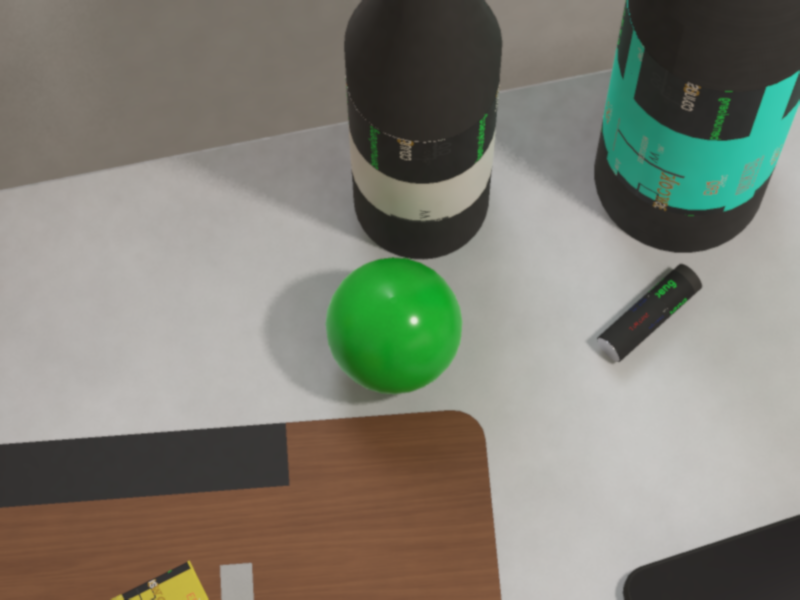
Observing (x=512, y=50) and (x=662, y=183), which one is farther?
(x=512, y=50)

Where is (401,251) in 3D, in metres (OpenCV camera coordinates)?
(0.001, -0.021, 0.880)

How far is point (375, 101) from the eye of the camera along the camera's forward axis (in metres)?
0.760

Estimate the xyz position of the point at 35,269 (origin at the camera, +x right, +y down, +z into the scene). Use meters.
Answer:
(-0.159, -0.013, 0.884)

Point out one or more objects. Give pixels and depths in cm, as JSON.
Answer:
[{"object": "ball", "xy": [394, 325], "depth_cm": 81.4}]

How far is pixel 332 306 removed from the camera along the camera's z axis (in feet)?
2.733

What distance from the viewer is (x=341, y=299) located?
82.8cm

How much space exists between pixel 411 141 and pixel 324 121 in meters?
0.590

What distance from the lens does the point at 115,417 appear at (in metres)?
0.858

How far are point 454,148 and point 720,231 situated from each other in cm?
14.5

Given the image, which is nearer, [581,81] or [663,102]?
[663,102]

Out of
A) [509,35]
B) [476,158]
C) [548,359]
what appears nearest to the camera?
[476,158]

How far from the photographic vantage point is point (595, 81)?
0.917 meters

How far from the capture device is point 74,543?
83.7cm

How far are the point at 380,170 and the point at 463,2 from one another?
4.24 inches

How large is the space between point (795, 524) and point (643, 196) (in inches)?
5.86

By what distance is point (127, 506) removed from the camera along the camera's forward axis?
0.843m

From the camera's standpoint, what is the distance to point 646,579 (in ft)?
2.699
